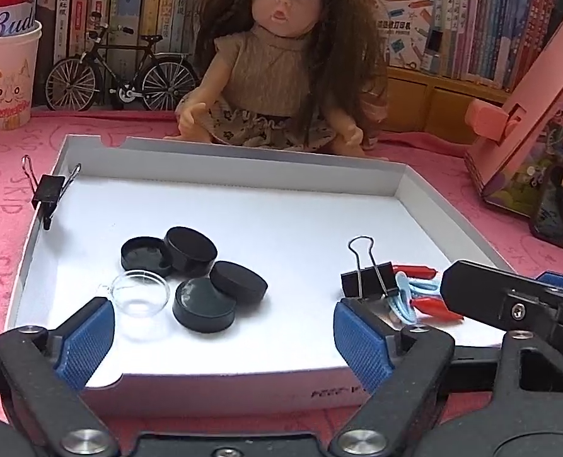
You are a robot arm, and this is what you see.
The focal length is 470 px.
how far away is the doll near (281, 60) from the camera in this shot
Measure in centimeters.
Looks like 43.9 cm.
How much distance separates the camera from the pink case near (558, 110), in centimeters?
Roughly 41.5 cm.
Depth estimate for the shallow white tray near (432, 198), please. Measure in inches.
It's 15.6 in away.
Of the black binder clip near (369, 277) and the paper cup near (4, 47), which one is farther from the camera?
Farther: the paper cup
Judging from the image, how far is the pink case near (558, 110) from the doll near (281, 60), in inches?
Around 11.6 in.
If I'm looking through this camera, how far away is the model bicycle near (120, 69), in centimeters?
I'd estimate 48.0 cm.
